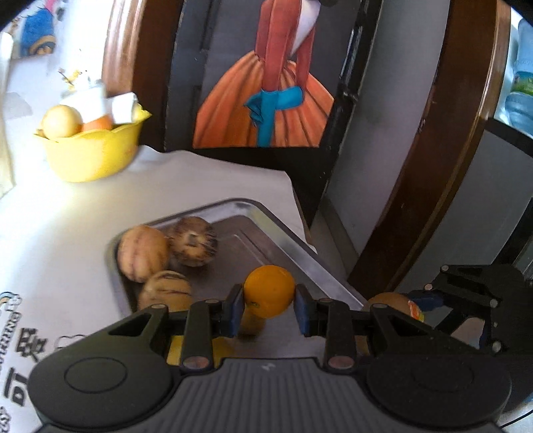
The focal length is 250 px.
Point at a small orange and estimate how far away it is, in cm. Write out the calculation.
Location: (269, 287)
Edges: (258, 268), (280, 313)
Apparent span = sqrt((280 - 258)^2 + (313 - 268)^2) = 50 px
Actual span: about 3.1 cm
Depth = focal length * actual span / apparent span = 250 * 3.1 / 50 = 15.5 cm
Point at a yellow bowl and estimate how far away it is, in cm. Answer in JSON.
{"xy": [89, 155], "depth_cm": 27.7}
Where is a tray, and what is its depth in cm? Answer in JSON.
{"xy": [252, 238], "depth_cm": 29.2}
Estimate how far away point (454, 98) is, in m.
0.51
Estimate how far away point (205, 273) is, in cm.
24.0
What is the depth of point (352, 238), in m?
1.31
